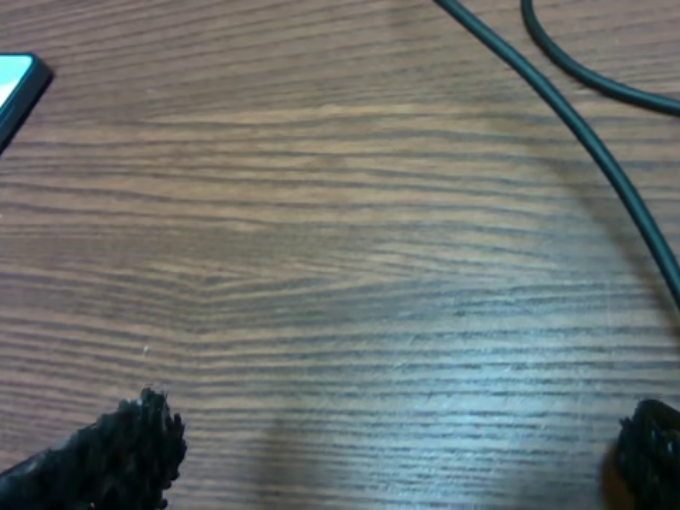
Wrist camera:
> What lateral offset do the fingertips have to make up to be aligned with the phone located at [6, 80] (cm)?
18.9cm to the left
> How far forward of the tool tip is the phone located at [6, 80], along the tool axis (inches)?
about 6.0in
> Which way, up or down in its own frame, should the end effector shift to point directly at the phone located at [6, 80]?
up
